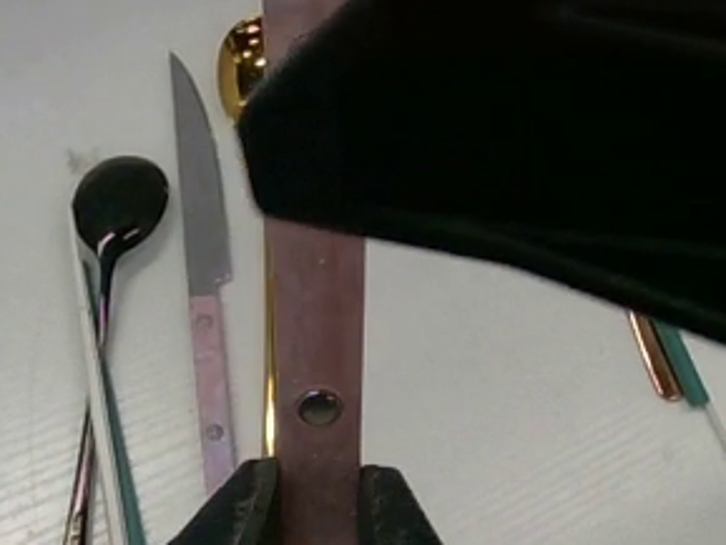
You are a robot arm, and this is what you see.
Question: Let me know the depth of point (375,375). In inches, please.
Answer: 15.6 inches

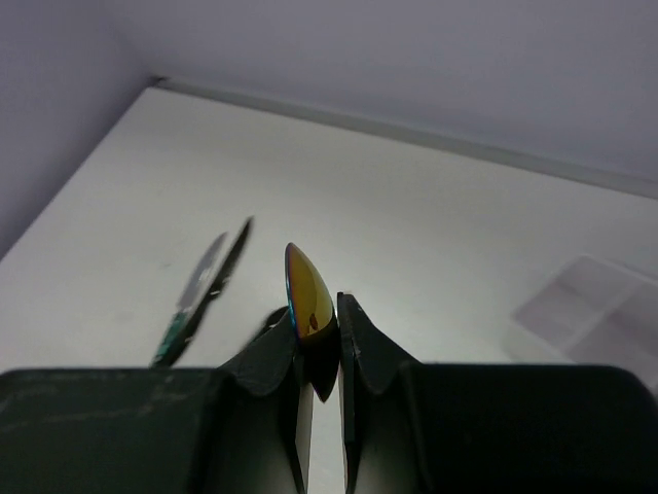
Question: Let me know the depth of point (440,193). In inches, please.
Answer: 19.4 inches

